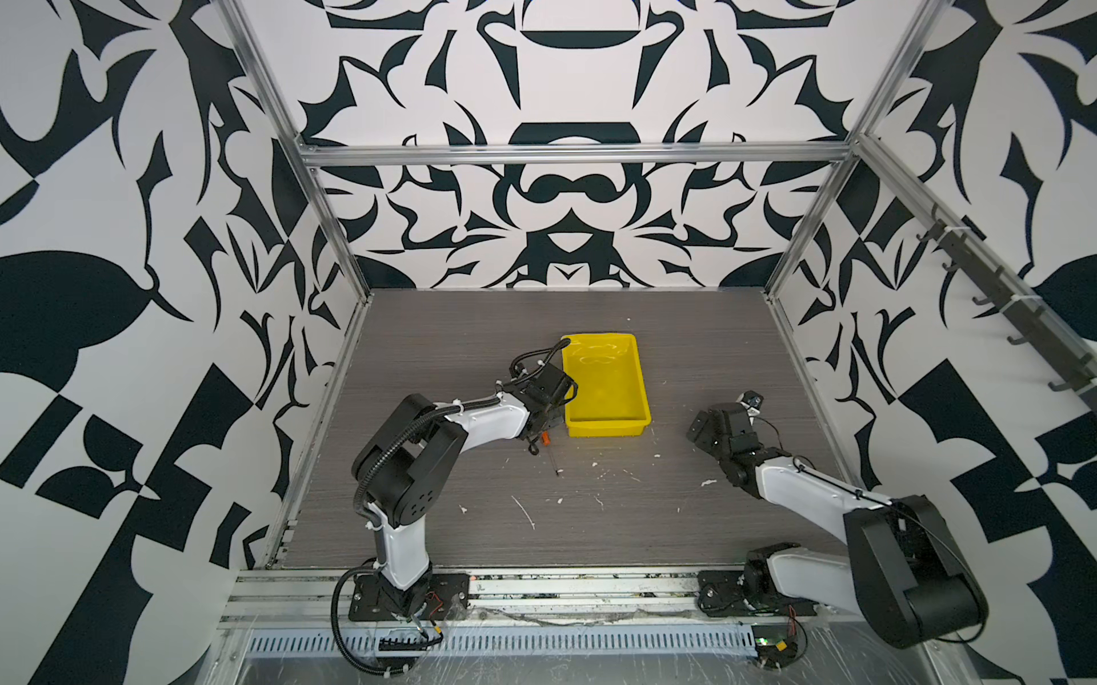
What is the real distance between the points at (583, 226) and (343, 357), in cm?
72.4
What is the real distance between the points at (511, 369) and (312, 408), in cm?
51.2
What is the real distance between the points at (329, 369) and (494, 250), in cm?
53.2
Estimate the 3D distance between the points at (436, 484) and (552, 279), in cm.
81.5
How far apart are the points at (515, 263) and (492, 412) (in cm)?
67.2
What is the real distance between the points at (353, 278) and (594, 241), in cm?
67.2
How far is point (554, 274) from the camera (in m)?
1.243
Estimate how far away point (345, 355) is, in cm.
115.9
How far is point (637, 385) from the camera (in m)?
0.960
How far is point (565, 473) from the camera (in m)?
0.902
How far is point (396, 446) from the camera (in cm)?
44.4
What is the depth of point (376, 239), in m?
1.155
